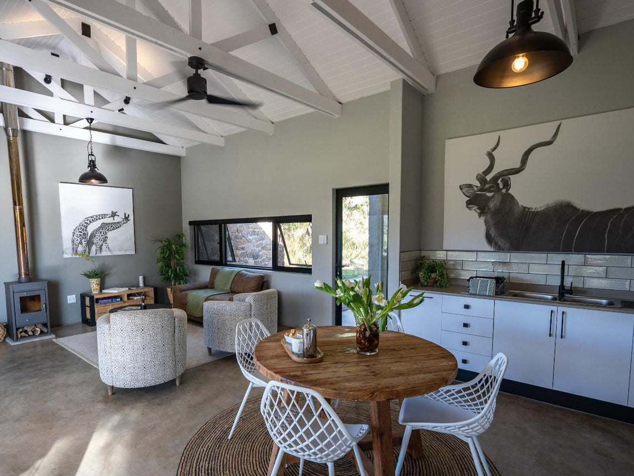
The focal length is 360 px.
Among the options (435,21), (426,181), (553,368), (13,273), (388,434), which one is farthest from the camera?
(13,273)

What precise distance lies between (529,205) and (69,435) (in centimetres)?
452

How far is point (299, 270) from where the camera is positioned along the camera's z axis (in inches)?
218

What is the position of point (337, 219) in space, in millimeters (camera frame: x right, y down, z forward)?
(290, -244, 5072)

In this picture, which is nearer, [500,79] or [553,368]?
[500,79]

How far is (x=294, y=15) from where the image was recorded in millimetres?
4062

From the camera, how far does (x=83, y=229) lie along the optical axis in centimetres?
629

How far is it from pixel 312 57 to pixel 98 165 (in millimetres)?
4391

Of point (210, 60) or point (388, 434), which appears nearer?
point (388, 434)

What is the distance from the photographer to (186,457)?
2373 mm

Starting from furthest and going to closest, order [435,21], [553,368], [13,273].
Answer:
[13,273] > [435,21] > [553,368]

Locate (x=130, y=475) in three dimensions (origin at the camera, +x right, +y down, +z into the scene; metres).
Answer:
(-1.18, 1.51, 2.20)

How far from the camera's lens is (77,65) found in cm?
396

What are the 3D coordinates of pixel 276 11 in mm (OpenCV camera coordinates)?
(-430, -2453, 4110)

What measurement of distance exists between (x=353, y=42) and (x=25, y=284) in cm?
546

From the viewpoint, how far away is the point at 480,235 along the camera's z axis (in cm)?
387

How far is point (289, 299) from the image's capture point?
5.64m

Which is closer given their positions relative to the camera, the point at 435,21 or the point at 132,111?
the point at 435,21

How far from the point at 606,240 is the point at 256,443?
11.4 ft

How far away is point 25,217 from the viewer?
561 centimetres

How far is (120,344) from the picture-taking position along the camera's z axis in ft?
10.6

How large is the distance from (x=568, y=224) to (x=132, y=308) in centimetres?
488

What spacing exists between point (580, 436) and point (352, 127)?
4.05 m
